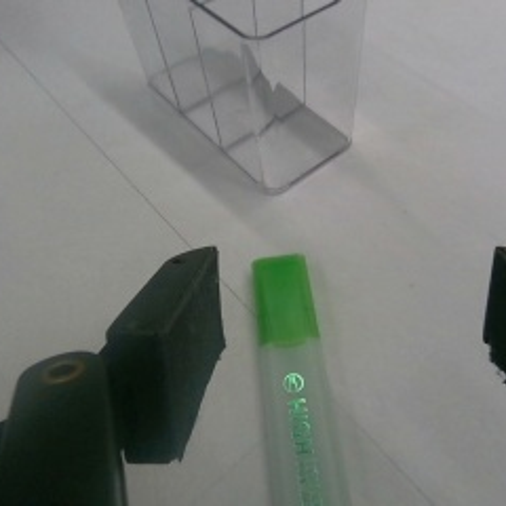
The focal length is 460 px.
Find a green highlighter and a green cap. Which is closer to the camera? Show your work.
Green highlighter: at (308, 483), depth ≈ 15.0 cm
Green cap: at (287, 317), depth ≈ 18.2 cm
Compare the depths: 15.0 < 18.2
Closer: green highlighter
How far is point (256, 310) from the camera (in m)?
0.199
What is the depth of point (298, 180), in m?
0.238
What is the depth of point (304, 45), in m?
0.174
